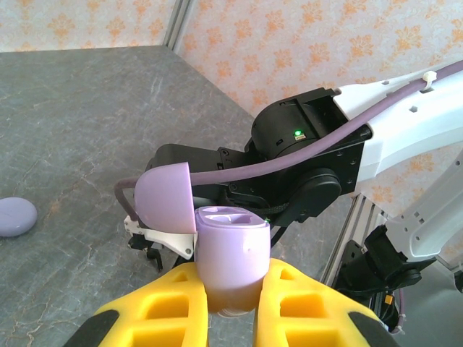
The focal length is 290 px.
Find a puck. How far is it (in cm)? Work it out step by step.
Location: (14, 217)
Edge pixels: (18, 197), (18, 235)
Size in pixels = 235 - 197 = 38 px
Physical size: about 4.6 cm
Distance from the camera = focal length * physical size / size in pixels = 290 * 4.6 / 38 = 35.1 cm
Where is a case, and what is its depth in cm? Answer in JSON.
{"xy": [230, 246], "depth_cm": 7.4}
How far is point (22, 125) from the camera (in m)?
0.435
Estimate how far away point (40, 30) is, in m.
0.576
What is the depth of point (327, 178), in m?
0.187
